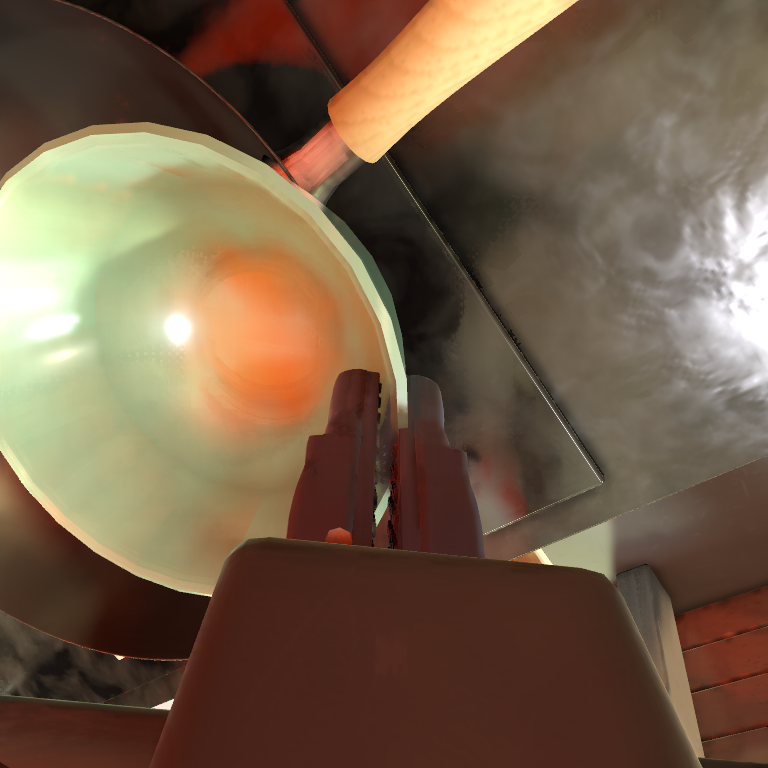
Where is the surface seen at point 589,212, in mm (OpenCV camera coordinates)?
(110, -92, 340)

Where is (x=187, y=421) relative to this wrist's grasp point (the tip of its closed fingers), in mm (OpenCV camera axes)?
(-64, 8, 38)

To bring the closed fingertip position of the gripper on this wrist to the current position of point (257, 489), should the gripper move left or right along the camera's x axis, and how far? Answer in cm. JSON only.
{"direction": "left", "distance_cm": 4.0}

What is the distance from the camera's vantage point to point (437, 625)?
0.141 ft

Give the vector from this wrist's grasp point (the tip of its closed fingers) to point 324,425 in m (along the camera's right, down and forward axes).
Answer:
(-0.019, 0.008, 0.027)

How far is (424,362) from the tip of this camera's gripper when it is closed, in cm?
22.0

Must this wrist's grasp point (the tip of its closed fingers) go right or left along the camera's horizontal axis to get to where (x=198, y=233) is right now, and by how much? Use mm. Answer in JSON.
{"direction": "left", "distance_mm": 55}

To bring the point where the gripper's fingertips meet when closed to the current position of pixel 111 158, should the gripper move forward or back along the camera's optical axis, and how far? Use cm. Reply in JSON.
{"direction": "back", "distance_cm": 2.6}

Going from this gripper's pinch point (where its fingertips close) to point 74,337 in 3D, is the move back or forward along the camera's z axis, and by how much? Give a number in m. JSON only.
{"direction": "forward", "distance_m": 0.019}

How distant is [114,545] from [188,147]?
11.1 cm

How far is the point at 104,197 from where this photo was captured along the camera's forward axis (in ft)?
0.532

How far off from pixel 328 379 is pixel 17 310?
0.289 feet

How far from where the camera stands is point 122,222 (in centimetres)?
17.7

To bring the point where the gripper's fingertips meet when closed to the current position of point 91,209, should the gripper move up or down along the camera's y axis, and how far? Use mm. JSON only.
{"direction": "up", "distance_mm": 50}

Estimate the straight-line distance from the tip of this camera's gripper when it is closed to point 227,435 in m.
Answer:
0.065

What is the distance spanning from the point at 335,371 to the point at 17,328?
89 mm

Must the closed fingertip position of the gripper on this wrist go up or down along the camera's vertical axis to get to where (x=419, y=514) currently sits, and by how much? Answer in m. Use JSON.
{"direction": "down", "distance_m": 0.018}

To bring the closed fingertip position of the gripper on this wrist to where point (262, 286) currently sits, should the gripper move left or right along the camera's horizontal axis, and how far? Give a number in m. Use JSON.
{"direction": "left", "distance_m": 0.038}

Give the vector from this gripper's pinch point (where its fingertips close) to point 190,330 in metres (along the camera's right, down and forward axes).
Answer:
(-0.064, -0.022, 0.038)

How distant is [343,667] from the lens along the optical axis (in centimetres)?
3.9
